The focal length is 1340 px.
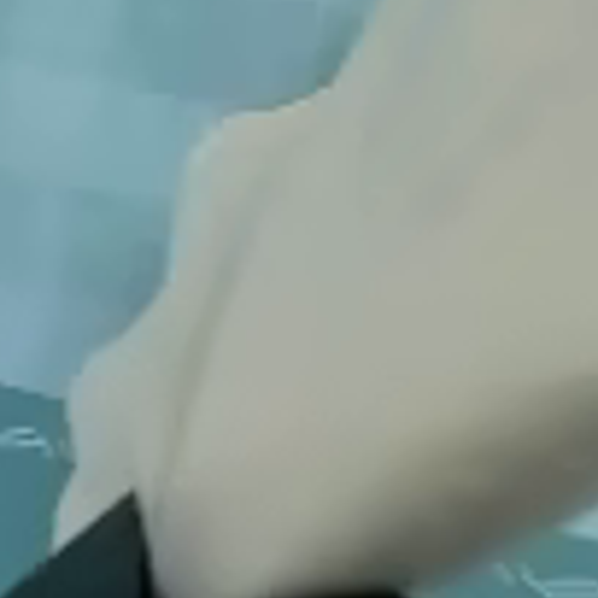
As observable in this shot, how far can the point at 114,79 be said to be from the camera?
0.493 meters

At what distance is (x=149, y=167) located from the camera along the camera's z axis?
493 mm

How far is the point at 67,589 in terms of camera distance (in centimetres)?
15.2

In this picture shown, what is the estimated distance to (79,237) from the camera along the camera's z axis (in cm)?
50.6

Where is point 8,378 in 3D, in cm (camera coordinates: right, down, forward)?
(-11.5, 3.1, 52.4)

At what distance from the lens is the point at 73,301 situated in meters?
0.511

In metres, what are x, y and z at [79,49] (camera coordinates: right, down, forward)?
(-0.082, -0.093, 0.495)

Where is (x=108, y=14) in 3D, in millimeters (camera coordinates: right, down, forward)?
(-70, -105, 490)

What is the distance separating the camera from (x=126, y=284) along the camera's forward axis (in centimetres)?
50.2

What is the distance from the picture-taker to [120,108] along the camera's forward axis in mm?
493

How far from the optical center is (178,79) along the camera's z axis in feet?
1.593

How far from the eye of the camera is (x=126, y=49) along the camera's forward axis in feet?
1.606
